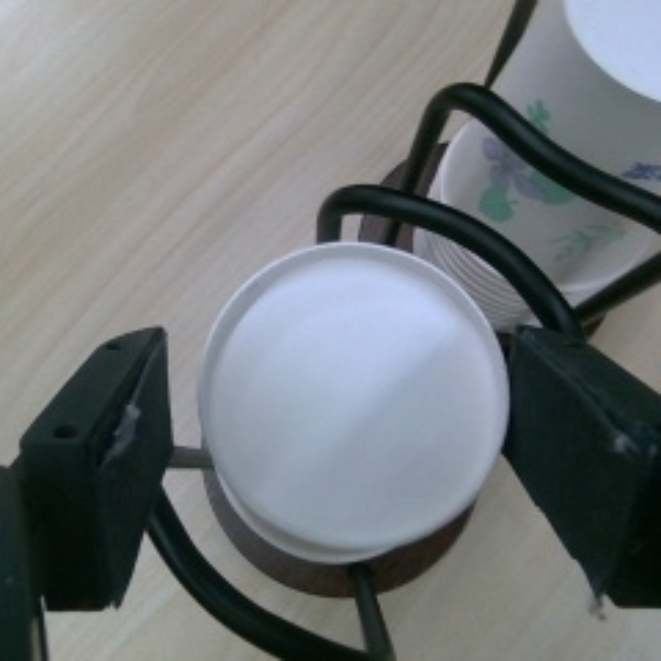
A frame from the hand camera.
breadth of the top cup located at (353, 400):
5.0 centimetres.
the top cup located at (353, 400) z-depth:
9.0 centimetres.
